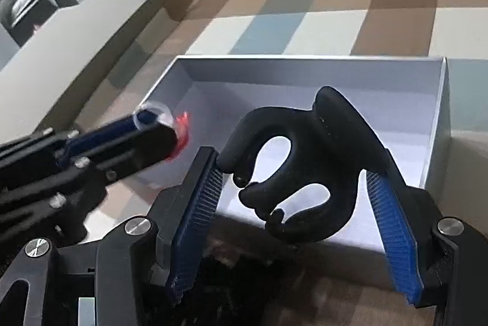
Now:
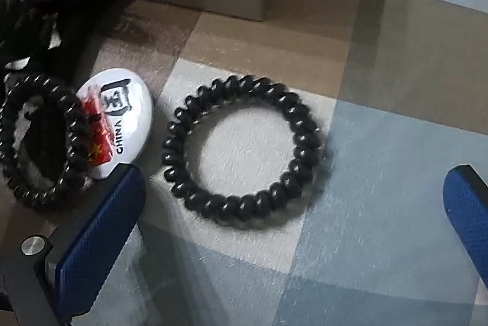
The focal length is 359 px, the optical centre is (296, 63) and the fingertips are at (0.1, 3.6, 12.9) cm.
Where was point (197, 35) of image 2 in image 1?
[364, 307]
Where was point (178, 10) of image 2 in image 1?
[344, 283]
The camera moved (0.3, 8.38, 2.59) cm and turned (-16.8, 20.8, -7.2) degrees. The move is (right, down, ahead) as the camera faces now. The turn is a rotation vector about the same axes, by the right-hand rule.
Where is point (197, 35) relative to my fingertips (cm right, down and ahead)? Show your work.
Match in image 1: (364, 307)
Lens distortion: too large to triangulate
Estimated depth ≈ 14.5 cm
Right of the camera = (x - centre x) × depth / focal length = (197 - 296) × 14.5 / 359 = -4.0 cm
Down from the camera = (y - centre y) × depth / focal length = (35 - 63) × 14.5 / 359 = -1.1 cm
From the fingertips = (right, down, depth) - fingertips = (-4.0, -1.1, 14.5) - (0.1, 3.6, 12.9) = (-4.1, -4.7, 1.6) cm
Between the fingers? no
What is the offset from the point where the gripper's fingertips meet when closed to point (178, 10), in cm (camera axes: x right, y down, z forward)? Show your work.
Match in image 1: (344, 283)
Lens distortion: too large to triangulate
Estimated depth ≈ 15.2 cm
Right of the camera ≈ -5.2 cm
Down from the camera ≈ -2.3 cm
From the fingertips = (right, down, depth) - fingertips = (-5.2, -2.3, 15.2) - (0.1, 3.6, 12.9) = (-5.3, -5.9, 2.3) cm
Between the fingers? no
